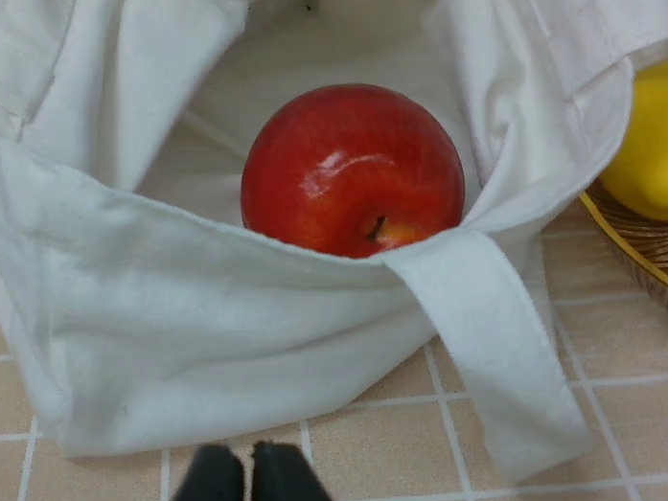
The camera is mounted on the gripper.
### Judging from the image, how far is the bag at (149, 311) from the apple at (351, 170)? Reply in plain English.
The Euclidean distance from the bag at (149, 311) to the apple at (351, 170) measures 9.0 centimeters.

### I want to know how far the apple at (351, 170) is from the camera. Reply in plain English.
In camera coordinates, the apple at (351, 170) has a depth of 28.4 centimeters.

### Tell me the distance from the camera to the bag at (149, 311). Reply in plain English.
Judging by eye, the bag at (149, 311) is 22.7 centimeters from the camera.

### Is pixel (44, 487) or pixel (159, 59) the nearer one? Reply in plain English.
Comparing pixel (44, 487) with pixel (159, 59), the nearer to the camera is pixel (44, 487).

